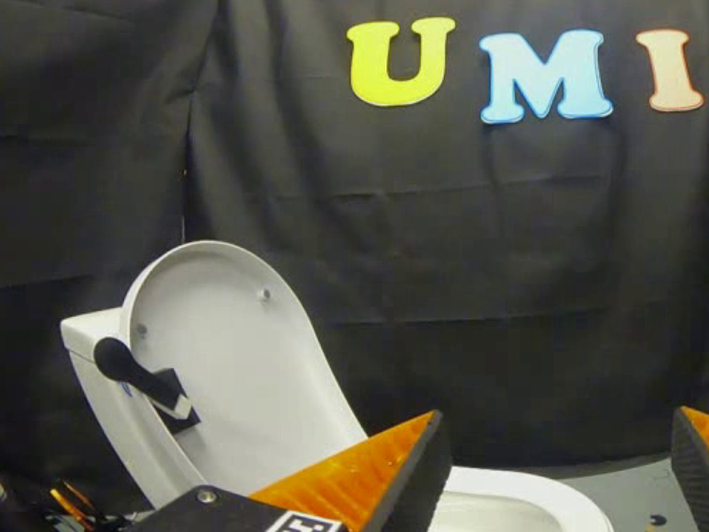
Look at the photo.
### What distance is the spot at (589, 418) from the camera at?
1114 mm

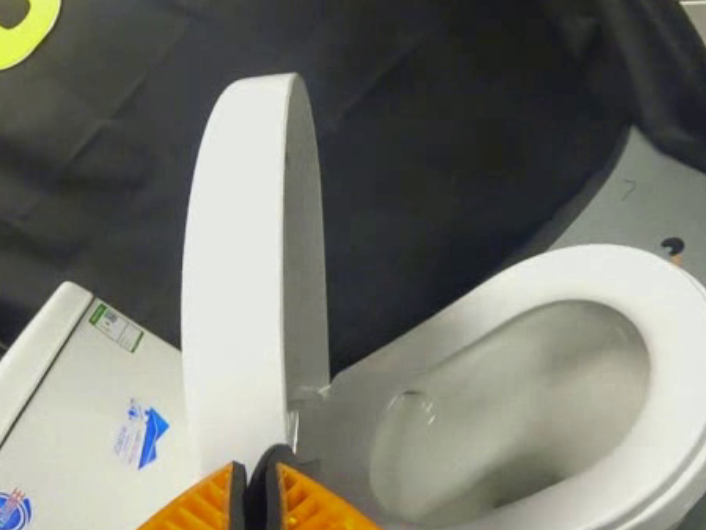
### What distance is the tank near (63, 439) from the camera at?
353 mm

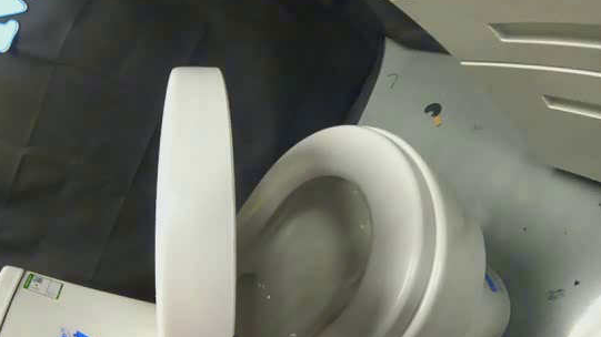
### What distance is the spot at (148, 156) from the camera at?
985 mm

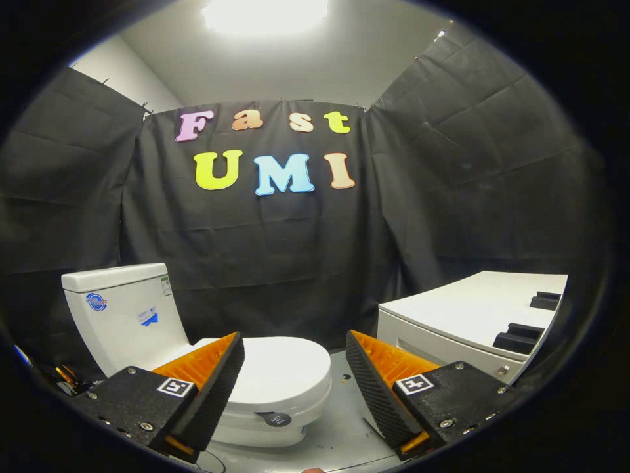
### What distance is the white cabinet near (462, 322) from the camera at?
250 mm

